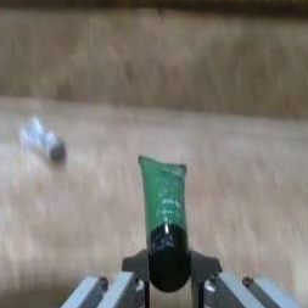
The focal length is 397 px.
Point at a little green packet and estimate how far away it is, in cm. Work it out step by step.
Position in the image: (163, 195)
Opposite edges: (146, 225), (185, 221)
Size in pixels = √((185 − 146)² + (225 − 221)²) = 39 px
True size ≈ 2.2 cm
Distance from the camera = focal length × true size / size in pixels = 397 × 2.2 / 39 = 22.4 cm
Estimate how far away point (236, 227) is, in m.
0.41
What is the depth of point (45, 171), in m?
0.51
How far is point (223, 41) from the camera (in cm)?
64.2
